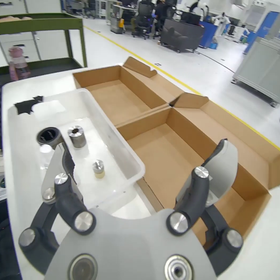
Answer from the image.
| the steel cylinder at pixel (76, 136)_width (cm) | 3.3 |
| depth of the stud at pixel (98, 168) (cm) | 27.7 |
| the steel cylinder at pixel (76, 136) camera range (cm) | 31.8 |
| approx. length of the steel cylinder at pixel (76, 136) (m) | 0.057 |
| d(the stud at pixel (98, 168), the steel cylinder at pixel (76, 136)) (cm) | 10.4 |
